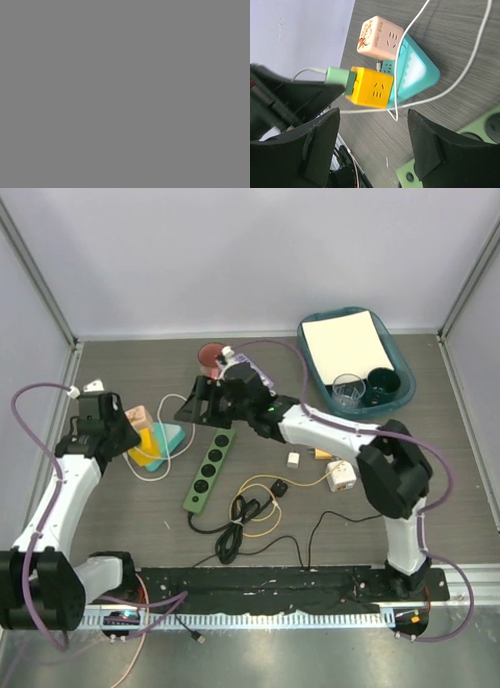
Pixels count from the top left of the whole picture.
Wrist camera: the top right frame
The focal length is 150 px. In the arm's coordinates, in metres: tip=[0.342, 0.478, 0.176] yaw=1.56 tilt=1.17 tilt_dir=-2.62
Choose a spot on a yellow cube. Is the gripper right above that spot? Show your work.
Yellow cube: pixel (371, 88)
Going straight down, the gripper lands at: (445, 107)
Offset right in the image ≈ -0.075 m
Offset up in the image ≈ 0.030 m
Image right, in the arm's axes = (cos(yaw), sin(yaw)) = (cos(1.56), sin(1.56)) = (0.011, 1.000)
Image up, in the arm's axes = (-sin(yaw), cos(yaw)) = (-1.000, 0.011)
Move = offset right × image right + offset up × image up = -0.075 × (0.011, 1.000) + 0.030 × (-1.000, 0.011) = (-0.031, -0.075) m
New position = tip + move = (0.342, 0.478) + (-0.031, -0.075) = (0.311, 0.403) m
Distance to move = √((-0.031)² + (-0.075)²) = 0.081 m
Lined up (within 0.02 m)? 0.081 ≥ 0.02, so no
